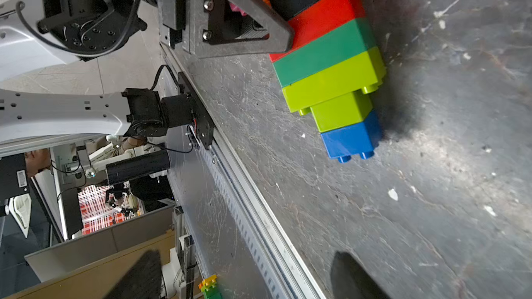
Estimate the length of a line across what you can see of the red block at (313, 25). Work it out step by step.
Real size ≈ 1.9 cm
Edges: (305, 9), (319, 37)
Size in the image = sqrt((319 - 305)^2 + (37 - 9)^2) = 31 px
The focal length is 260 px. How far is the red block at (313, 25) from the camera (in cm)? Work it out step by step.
Depth = focal length * real size / size in the image = 260 * 1.9 / 31 = 15.9 cm
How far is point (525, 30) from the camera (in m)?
0.121
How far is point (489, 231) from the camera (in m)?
0.147
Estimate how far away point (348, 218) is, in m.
0.240
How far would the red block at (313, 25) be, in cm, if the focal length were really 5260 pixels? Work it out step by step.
Depth = focal length * real size / size in the image = 5260 * 1.9 / 31 = 322.4 cm
